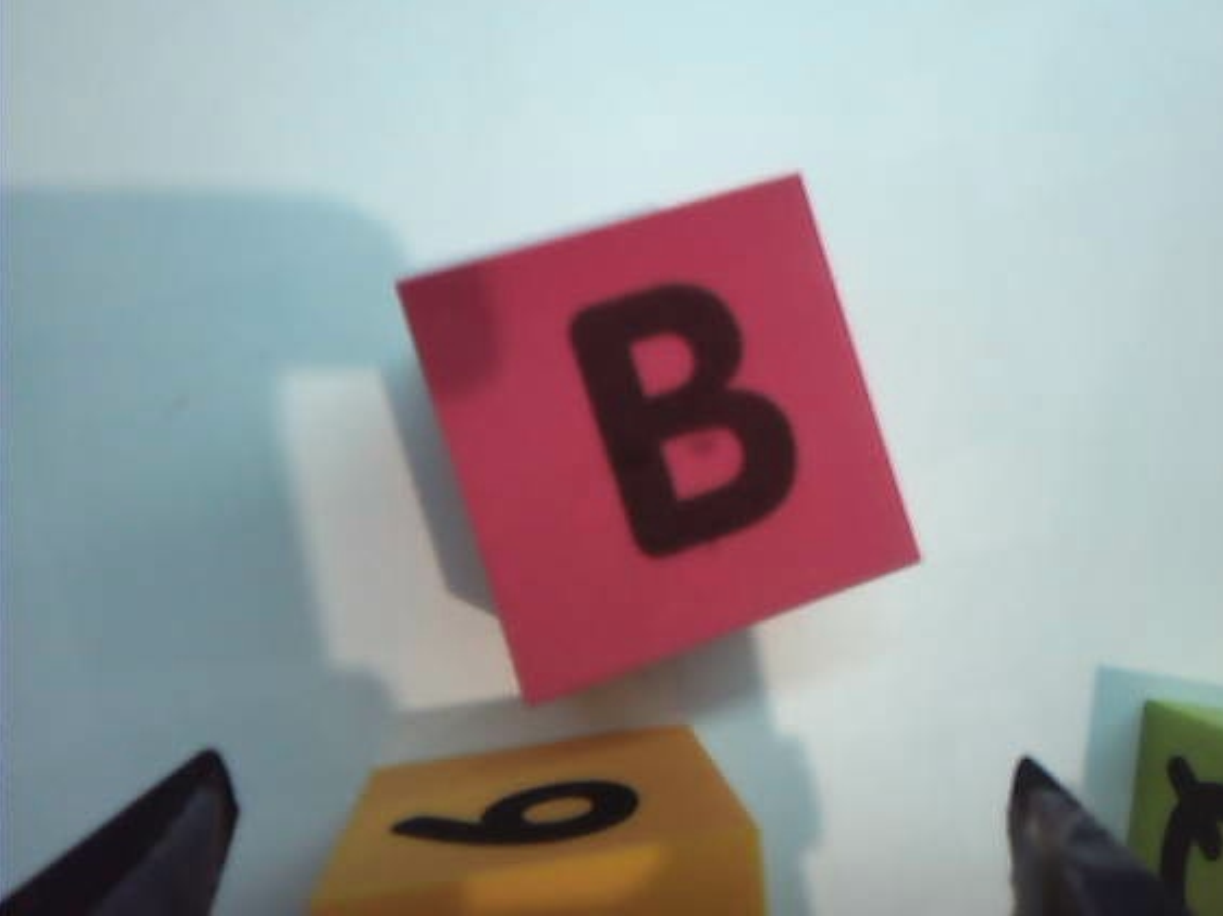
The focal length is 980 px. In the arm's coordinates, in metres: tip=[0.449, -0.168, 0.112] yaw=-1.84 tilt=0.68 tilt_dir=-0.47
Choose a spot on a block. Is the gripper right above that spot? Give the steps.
Block: pixel (619, 823)
Spot straight below the gripper: (585, 691)
Offset right in the picture ≈ 0.003 m
Offset up in the picture ≈ -0.010 m
Picture right, in the arm's axes = (cos(yaw), sin(yaw)) = (cos(-1.84), sin(-1.84)) = (-0.266, -0.964)
Picture up, in the arm's axes = (-sin(yaw), cos(yaw)) = (0.964, -0.266)
Move = offset right · picture right + offset up · picture up = 0.003 · (-0.266, -0.964) + (-0.010) · (0.964, -0.266) = (-0.010, 0.000) m
New position = tip + move = (0.449, -0.168) + (-0.010, 0.000) = (0.439, -0.168) m
Length of the move = √((-0.010)² + 0.000²) = 0.010 m
Lined up (within 0.02 m)? 0.010 < 0.02, so yes
